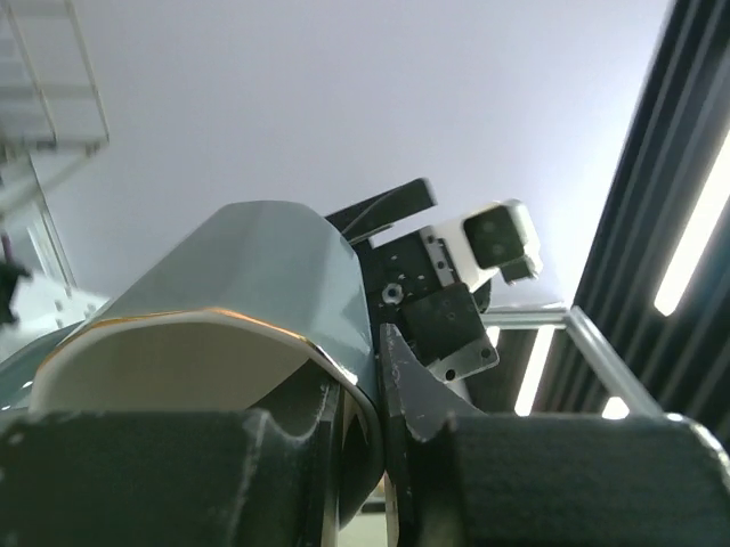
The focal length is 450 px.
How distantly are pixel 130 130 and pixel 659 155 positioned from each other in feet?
7.494

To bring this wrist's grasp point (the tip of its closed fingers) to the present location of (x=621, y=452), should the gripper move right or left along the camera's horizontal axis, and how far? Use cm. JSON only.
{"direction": "right", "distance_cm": 2.0}

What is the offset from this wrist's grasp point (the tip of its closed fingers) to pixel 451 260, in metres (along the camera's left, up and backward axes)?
(-0.062, 0.030, -0.176)

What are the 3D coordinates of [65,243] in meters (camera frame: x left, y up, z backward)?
(0.499, 0.055, -0.726)

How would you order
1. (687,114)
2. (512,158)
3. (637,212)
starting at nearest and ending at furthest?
1. (512,158)
2. (687,114)
3. (637,212)

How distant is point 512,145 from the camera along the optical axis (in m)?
0.667

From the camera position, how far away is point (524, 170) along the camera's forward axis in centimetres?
69.1

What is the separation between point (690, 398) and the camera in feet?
6.647

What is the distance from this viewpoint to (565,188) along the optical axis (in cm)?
71.1

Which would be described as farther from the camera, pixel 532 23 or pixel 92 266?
pixel 92 266

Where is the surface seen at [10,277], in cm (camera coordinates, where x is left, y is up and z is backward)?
(33.4, -0.1, -41.1)

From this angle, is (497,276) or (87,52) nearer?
(87,52)

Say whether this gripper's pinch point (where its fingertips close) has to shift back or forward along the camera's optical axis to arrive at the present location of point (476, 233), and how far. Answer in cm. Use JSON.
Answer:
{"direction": "forward", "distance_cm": 17.2}

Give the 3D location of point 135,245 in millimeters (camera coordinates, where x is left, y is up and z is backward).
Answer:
(388, 52, -735)

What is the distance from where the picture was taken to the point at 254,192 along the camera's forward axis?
2.272ft

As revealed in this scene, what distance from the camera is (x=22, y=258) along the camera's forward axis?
0.645m

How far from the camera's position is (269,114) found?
625mm

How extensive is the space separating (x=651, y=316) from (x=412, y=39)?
2.177m

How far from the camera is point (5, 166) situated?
1.959ft

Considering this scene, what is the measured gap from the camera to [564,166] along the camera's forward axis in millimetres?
689

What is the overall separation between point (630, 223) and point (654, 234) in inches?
7.72

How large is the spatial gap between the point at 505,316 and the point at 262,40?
2.014 ft

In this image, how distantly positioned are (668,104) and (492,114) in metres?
1.930

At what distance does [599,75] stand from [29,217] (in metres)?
0.845

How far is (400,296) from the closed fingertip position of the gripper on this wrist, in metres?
0.170

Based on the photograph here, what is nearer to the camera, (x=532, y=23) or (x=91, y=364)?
(x=91, y=364)

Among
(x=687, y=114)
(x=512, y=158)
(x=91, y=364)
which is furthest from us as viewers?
(x=687, y=114)
